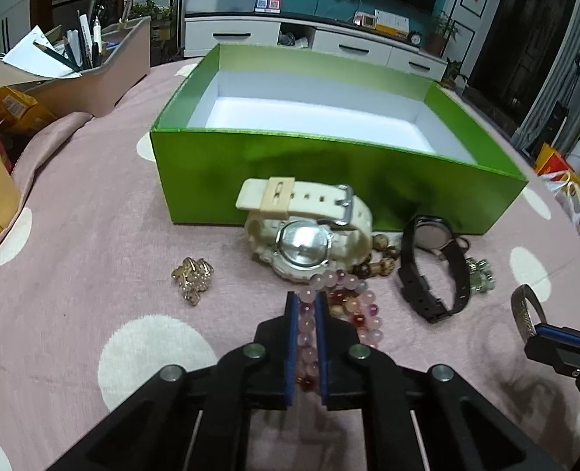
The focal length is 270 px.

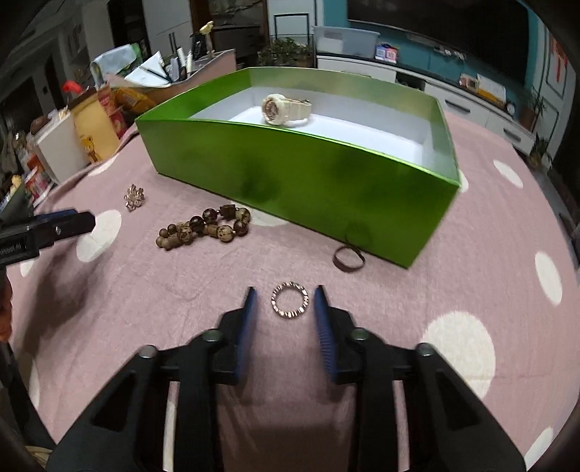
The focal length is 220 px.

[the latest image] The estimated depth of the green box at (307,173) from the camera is 12.3 centimetres.
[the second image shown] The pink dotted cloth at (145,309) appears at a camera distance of 12.6 centimetres.
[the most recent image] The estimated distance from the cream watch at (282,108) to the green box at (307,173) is 17.2 centimetres.
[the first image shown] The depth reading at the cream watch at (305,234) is 15.8 centimetres.
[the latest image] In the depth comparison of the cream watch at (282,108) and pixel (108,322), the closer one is pixel (108,322).
